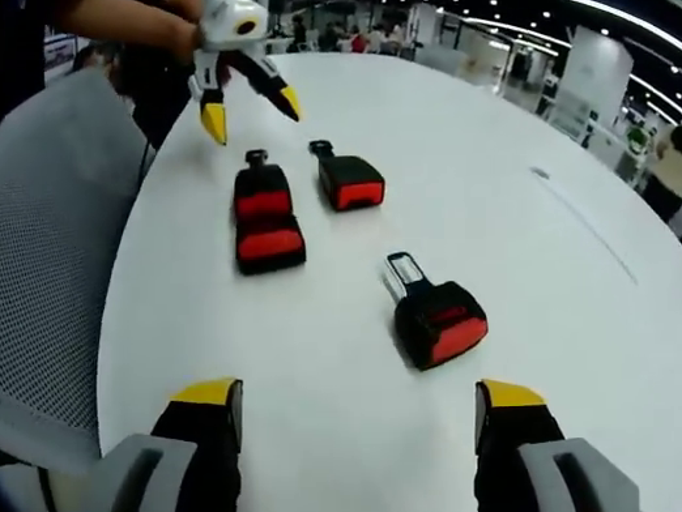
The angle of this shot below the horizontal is 47°.
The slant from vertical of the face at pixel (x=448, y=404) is 90°.
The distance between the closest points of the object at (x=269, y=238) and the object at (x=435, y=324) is 66mm.
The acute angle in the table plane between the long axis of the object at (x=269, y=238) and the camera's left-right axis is 72°.
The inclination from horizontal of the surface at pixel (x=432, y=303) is 15°.
